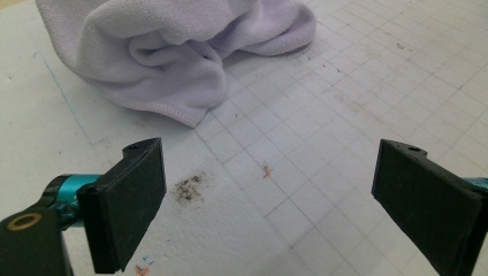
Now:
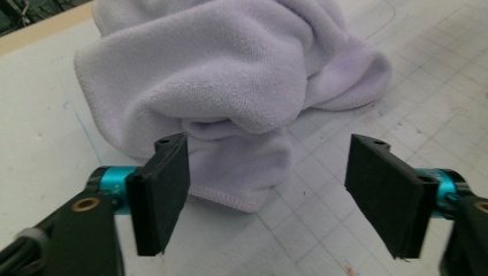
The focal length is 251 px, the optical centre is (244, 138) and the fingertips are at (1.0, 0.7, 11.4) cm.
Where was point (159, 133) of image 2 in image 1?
[108, 53]
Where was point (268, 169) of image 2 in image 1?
[203, 90]
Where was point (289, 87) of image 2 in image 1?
[206, 8]
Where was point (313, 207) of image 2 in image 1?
[242, 124]
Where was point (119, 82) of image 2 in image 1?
[74, 12]
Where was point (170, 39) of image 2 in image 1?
out of view
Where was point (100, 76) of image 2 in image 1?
[58, 6]
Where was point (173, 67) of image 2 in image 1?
out of view
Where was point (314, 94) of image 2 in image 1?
[246, 34]
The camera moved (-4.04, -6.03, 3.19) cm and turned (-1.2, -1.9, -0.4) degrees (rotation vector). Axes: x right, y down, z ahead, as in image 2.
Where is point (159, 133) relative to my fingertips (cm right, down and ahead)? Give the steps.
Same point in image 1: (108, 53)
Lens distortion: small
Corrected for the turn = (108, 53) rotated by (1.2, 1.9, 0.4) degrees = (118, 48)
Shift in y = 48 − 133 = -85 px
Pixels from centre = 48 − 138 = -90 px
Depth = (focal length × move down − pixels from centre × move ahead) / shift = (251 × (-6.03) − (-90) × 3.19) / (-85) = (-1513.53 − (-287.1)) / (-85) = -1226.43 / (-85) = 14.4 cm
Right of the camera = (x − centre x) × depth / focal length = (159 − 244) × 14.4 / 251 = -4.9 cm
Down from the camera = (y − centre y) × depth / focal length = (133 − 138) × 14.4 / 251 = -0.3 cm
From the fingertips = (right, down, depth) − fingertips = (-4.9, -0.3, 14.4) − (1.0, 0.7, 11.4) = (-5.9, -1.0, 3.0) cm
Is that point where the fingertips would close? no
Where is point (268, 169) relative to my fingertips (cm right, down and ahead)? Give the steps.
Same point in image 1: (203, 90)
Lens distortion: small
Corrected for the turn = (203, 90) rotated by (1.2, 1.9, 0.4) degrees = (212, 85)
Shift in y = 85 − 169 = -84 px
Pixels from centre = 85 − 138 = -53 px
Depth = (focal length × move down − pixels from centre × move ahead) / shift = (251 × (-6.03) − (-53) × 3.19) / (-84) = (-1513.53 − (-169.07)) / (-84) = -1344.46 / (-84) = 16.0 cm
Right of the camera = (x − centre x) × depth / focal length = (268 − 244) × 16.0 / 251 = 1.5 cm
Down from the camera = (y − centre y) × depth / focal length = (169 − 138) × 16.0 / 251 = 2.0 cm
From the fingertips = (right, down, depth) − fingertips = (1.5, 2.0, 16.0) − (1.0, 0.7, 11.4) = (0.5, 1.3, 4.6) cm
Is that point where the fingertips would close? no
